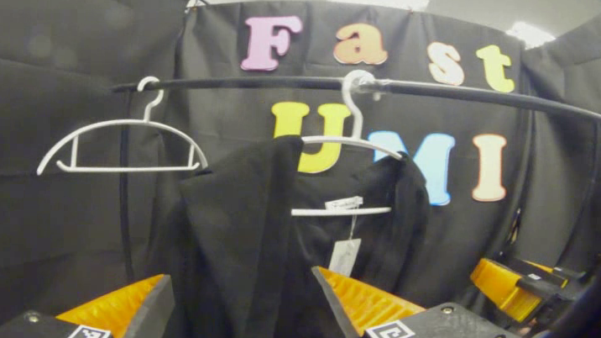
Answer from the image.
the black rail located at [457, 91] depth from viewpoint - 0.300 m
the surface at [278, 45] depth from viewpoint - 1.164 m
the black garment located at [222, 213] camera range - 0.257 m
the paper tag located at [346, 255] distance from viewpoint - 0.405 m
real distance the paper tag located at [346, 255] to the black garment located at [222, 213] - 0.238 m
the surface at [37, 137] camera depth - 0.535 m
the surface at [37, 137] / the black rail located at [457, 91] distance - 1.062 m
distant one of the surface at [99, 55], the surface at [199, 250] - the surface at [99, 55]
